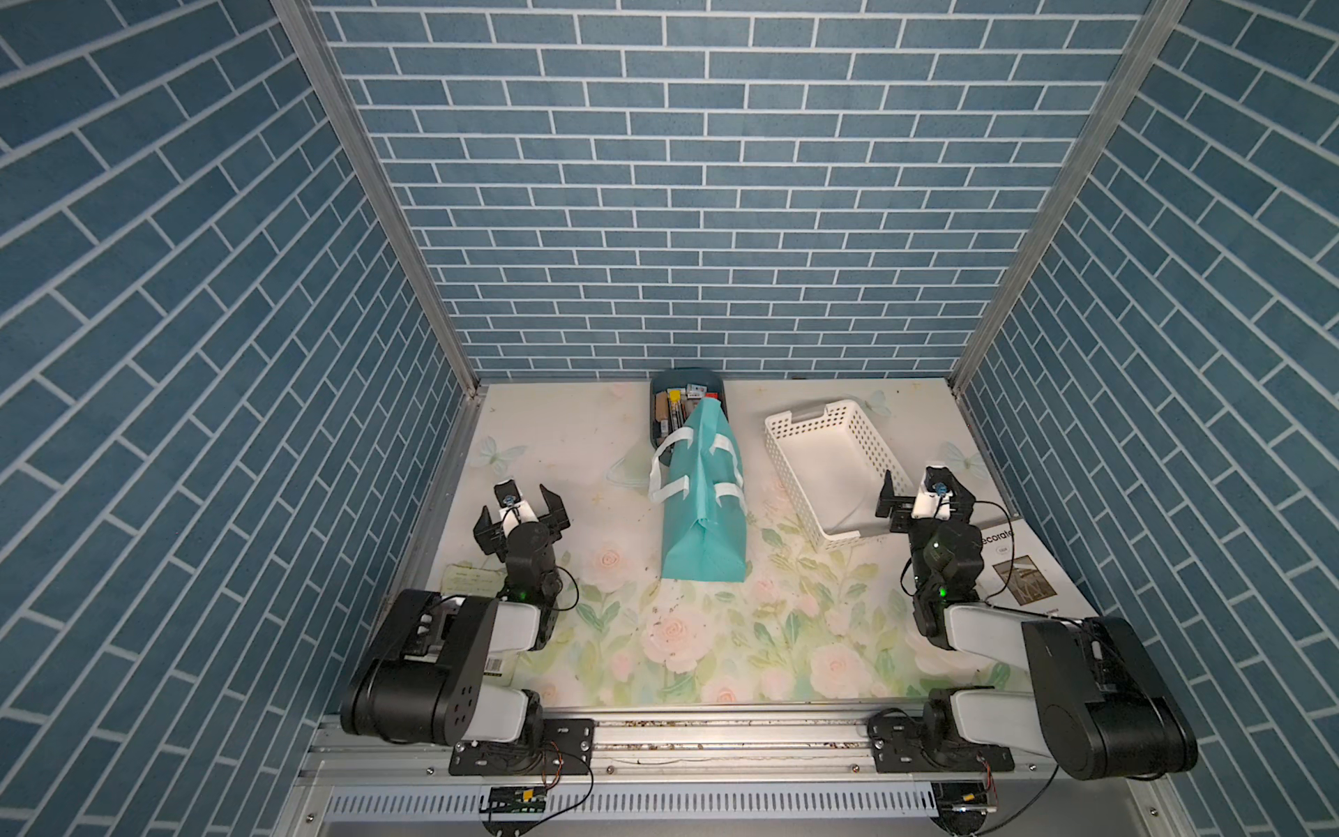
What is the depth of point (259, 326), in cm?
66.4
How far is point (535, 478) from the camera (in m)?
1.065
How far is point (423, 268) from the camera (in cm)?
101.8
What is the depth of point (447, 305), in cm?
110.4
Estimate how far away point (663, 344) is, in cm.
118.7
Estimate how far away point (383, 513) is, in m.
0.931
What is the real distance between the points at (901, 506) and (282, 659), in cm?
90.4
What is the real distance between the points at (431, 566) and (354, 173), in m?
0.687
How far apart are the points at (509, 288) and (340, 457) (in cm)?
46.0
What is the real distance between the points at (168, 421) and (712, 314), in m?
0.865
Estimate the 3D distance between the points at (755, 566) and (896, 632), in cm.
25.8
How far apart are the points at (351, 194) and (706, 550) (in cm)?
83.9
